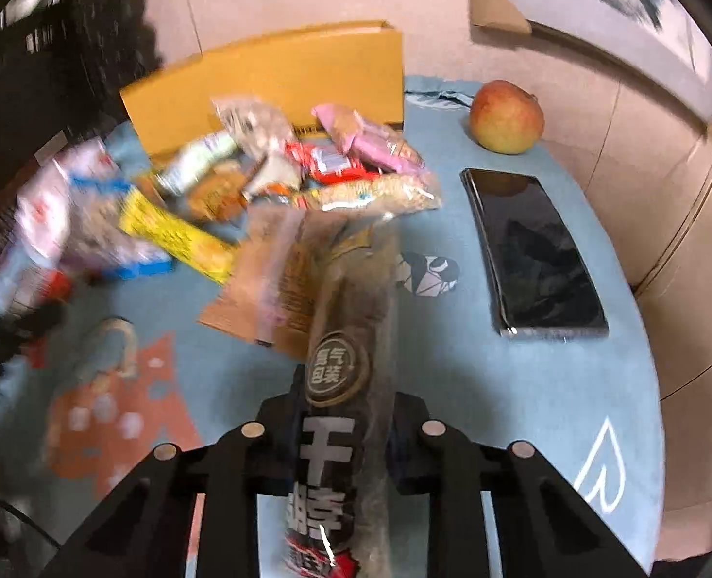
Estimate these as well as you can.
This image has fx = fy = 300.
[request] Could you figure out which of the surface at (404, 356) and the surface at (526, 158) is farther away? Return JSON.
[reply] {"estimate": "surface at (526, 158)"}
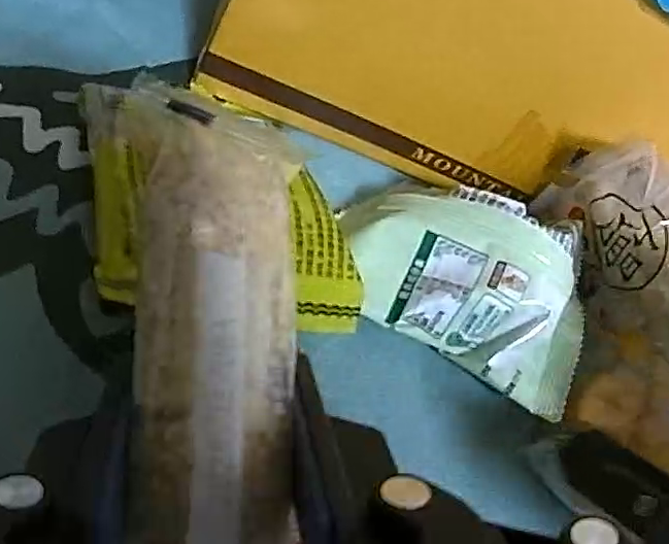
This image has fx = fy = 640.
[request] Could you figure out which of the surface at (129, 333) and the surface at (536, 64) is farther away? Return JSON.
[reply] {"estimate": "surface at (536, 64)"}
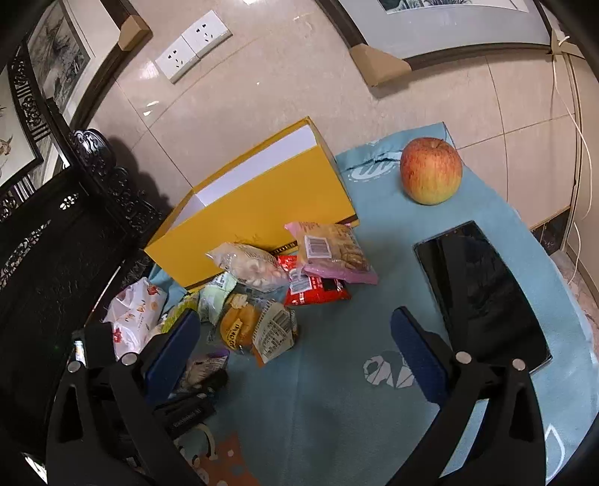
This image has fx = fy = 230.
[request] Could you figure out which of the surface at (170, 319) and the surface at (493, 265) is farther away? Return JSON.
[reply] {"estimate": "surface at (170, 319)"}
